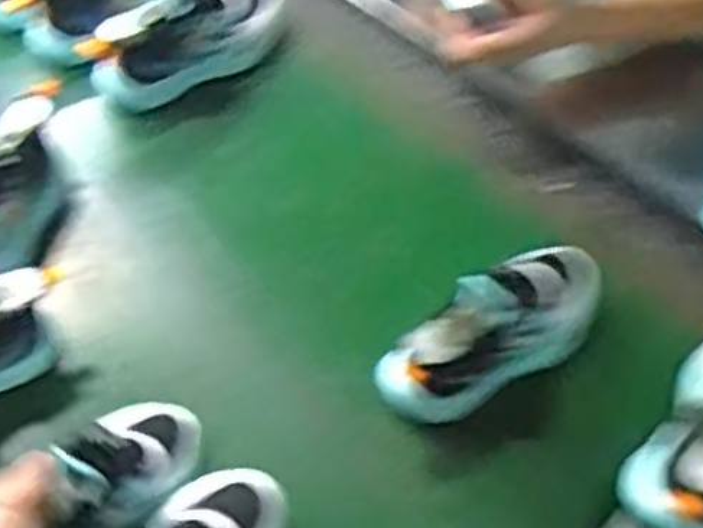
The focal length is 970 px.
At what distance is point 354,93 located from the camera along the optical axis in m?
1.062

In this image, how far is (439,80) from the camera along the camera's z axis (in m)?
1.082

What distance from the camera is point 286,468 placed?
0.819 metres

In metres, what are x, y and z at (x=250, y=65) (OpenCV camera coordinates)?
(-0.109, -0.214, 1.045)

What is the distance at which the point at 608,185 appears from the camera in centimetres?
101.3

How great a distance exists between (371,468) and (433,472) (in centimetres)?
5.2

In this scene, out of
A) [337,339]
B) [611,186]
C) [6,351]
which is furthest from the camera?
[611,186]

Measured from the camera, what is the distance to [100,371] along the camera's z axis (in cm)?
85.2

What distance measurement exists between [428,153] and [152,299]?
32.8 cm

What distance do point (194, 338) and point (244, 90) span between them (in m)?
0.293

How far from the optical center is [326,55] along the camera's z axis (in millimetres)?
1085

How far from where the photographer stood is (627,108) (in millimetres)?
1182

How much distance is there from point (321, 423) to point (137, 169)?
12.80 inches

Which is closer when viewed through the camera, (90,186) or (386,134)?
(90,186)

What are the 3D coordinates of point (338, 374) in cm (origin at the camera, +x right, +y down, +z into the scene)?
(-1.3, 10.0, 88.8)

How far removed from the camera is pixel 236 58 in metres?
1.031

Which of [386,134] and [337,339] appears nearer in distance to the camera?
[337,339]

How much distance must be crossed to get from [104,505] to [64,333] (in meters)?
0.203

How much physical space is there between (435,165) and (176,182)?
0.267 meters

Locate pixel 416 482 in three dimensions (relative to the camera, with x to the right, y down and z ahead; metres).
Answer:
(0.053, 0.182, 0.821)

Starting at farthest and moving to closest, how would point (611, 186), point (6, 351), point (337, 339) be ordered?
1. point (611, 186)
2. point (337, 339)
3. point (6, 351)

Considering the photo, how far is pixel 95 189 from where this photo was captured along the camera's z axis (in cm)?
94.3

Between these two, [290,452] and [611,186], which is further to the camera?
[611,186]
